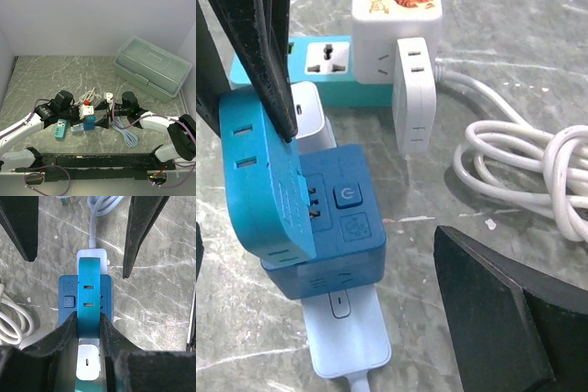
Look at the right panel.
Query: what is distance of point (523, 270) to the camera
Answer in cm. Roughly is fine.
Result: Approx. 11 cm.
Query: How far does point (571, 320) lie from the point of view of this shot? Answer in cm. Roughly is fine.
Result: Approx. 7 cm.
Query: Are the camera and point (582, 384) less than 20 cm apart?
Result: Yes.
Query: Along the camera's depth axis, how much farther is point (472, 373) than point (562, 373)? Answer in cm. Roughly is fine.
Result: Approx. 4 cm.
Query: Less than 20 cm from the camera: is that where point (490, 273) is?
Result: Yes.
